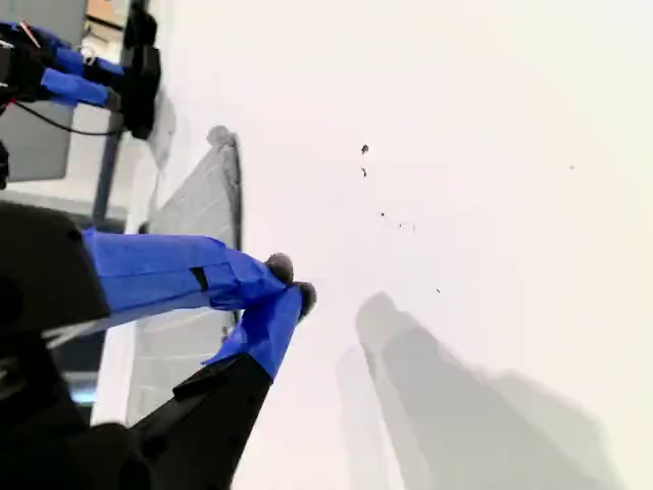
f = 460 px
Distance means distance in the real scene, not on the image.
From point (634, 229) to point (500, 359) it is five centimetres.
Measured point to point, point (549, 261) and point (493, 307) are two centimetres apart.
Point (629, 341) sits ten centimetres from the camera.
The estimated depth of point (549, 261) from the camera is twelve centimetres.
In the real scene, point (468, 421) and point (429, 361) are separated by two centimetres, point to point.
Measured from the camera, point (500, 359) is twelve centimetres away.
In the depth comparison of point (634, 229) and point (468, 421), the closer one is point (634, 229).
